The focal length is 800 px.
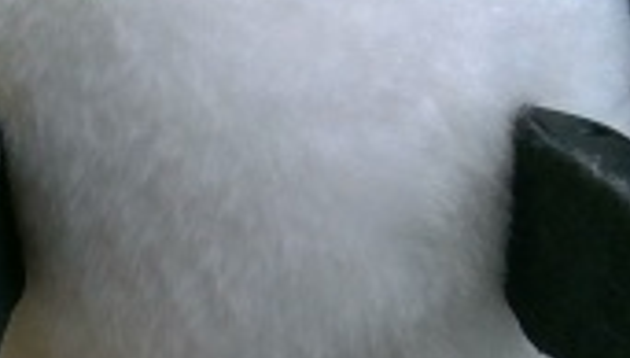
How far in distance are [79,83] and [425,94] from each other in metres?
0.037

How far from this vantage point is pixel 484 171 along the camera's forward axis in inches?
3.55

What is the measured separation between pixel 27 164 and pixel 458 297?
4.8 cm

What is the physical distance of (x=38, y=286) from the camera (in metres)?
0.088

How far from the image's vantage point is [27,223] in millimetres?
87

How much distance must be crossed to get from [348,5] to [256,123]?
0.017 m

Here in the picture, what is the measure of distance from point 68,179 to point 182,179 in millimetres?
13

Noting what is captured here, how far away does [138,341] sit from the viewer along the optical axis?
0.082m

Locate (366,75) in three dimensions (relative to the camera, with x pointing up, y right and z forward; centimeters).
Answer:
(1.1, 0.5, 8.6)

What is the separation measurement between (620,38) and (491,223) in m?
0.038

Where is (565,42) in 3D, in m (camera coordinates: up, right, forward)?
(0.016, 0.029, 0.100)

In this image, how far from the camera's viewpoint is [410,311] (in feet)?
0.280

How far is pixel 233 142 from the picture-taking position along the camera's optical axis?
0.081 meters

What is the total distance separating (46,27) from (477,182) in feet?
0.161

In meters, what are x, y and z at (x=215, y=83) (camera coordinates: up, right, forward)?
(0.011, -0.011, 0.089)

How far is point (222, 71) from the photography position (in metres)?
0.090

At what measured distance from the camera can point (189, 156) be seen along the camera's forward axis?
0.081 m

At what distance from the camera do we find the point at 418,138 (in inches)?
3.44
